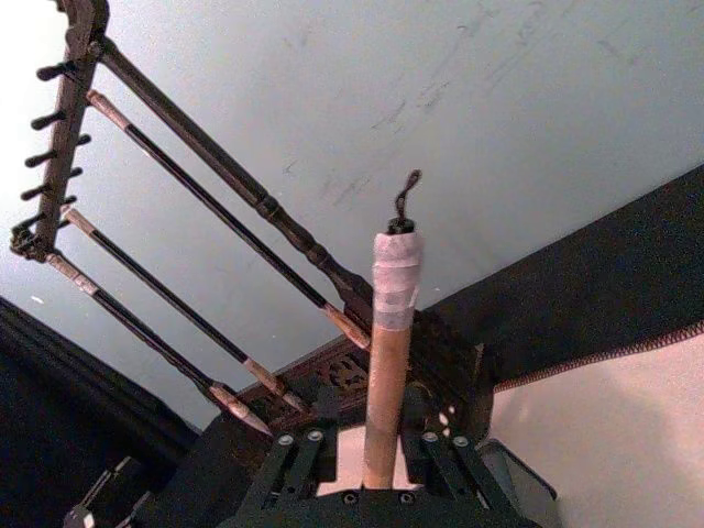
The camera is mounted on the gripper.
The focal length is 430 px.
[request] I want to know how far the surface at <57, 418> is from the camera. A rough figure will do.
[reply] I'd estimate 0.93 m.
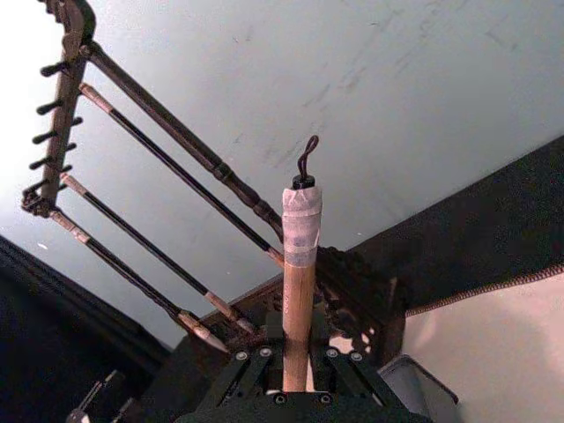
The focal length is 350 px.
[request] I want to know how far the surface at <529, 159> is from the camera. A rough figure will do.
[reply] I'd estimate 0.32 m.
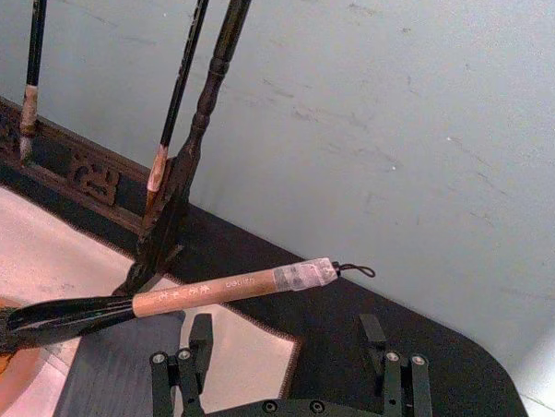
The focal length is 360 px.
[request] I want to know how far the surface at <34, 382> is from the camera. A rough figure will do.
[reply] I'd estimate 0.22 m.
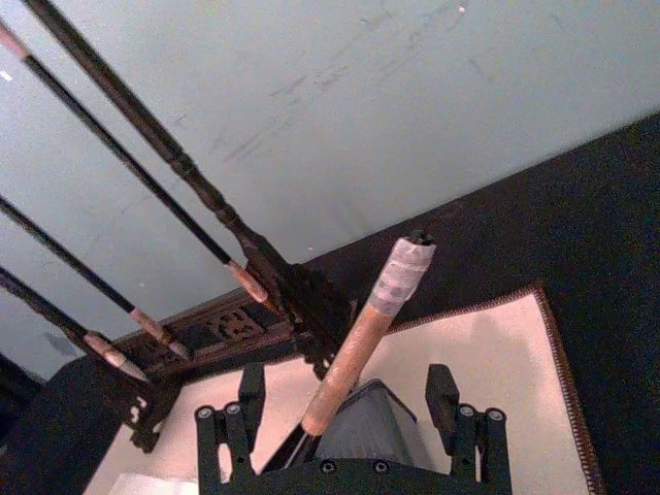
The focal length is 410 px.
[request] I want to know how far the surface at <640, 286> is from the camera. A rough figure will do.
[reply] I'd estimate 0.24 m.
